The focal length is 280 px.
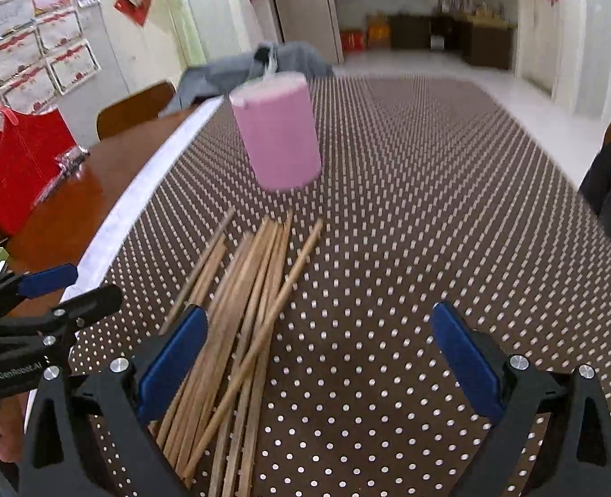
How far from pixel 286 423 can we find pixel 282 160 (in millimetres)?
249

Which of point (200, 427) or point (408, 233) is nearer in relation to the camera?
point (200, 427)

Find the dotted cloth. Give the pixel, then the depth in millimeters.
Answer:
(432, 218), 251 millimeters

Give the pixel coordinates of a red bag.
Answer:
[24, 163]

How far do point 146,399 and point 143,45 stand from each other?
6.330 ft

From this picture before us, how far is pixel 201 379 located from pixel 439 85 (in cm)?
66.6

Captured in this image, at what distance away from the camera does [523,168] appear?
277 mm

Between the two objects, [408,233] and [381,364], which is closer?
[381,364]

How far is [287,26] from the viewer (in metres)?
2.491

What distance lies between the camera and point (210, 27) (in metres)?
1.514

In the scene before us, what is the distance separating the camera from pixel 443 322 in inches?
3.87

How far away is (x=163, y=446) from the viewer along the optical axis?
14.9 centimetres

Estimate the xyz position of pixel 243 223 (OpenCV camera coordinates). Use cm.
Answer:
(-6.6, -2.6, 29.4)

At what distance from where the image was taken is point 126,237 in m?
0.318

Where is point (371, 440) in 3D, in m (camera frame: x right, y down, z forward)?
(0.039, 0.121, 0.142)

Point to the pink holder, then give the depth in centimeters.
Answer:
[277,132], 26.5 centimeters

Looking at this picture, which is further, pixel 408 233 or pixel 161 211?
pixel 161 211

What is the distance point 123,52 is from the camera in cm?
97.8

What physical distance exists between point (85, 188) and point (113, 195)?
0.154m

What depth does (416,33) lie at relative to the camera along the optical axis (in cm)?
284.0
